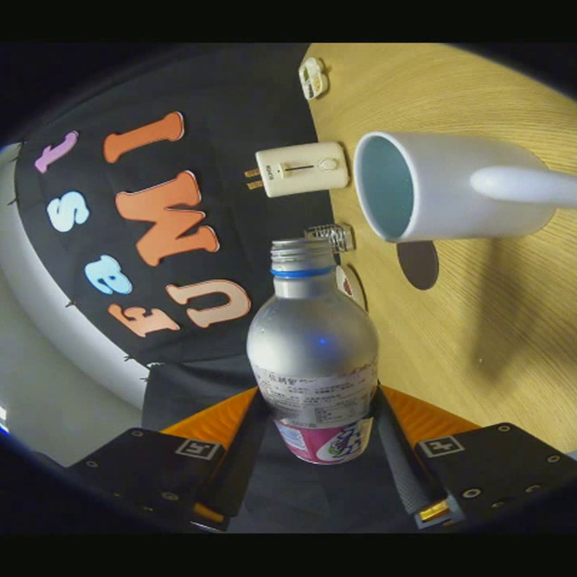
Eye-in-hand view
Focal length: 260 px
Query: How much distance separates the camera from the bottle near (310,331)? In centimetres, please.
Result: Close to 10.0 cm.
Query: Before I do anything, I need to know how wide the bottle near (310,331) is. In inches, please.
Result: Roughly 2.2 in.
